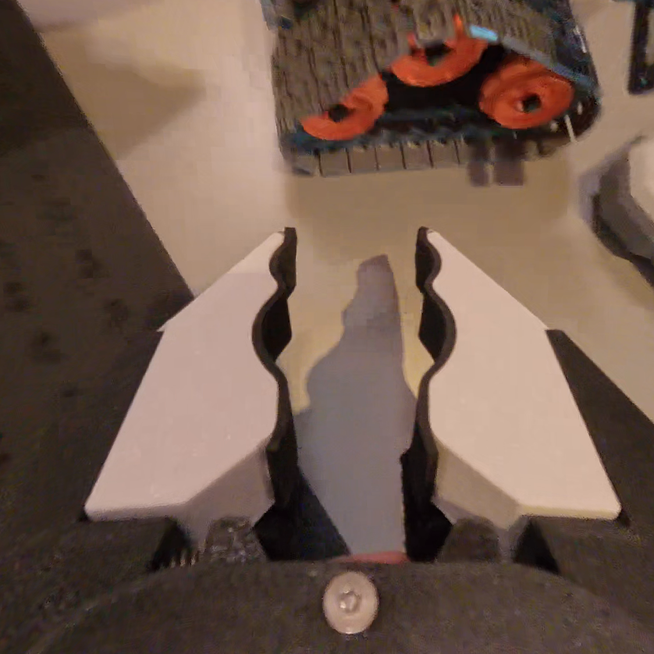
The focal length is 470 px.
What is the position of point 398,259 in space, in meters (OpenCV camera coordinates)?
(0.031, -0.029, 0.193)

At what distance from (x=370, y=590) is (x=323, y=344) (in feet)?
0.444

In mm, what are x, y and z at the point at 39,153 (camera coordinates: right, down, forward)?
(-107, -67, 179)

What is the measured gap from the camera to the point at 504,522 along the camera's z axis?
0.066 meters

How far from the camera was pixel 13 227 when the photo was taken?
0.565 feet

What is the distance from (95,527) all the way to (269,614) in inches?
1.07

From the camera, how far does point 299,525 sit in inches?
6.51

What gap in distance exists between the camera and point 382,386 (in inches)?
7.32

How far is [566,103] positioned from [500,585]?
16.0 centimetres

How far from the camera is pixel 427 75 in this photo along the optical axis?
14.3 cm

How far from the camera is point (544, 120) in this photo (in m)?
0.163

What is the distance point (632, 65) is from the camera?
130 millimetres

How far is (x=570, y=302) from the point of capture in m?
0.191

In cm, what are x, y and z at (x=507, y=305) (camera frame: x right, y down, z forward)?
(3.9, -0.5, 9.8)

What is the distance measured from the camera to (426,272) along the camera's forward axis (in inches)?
4.88
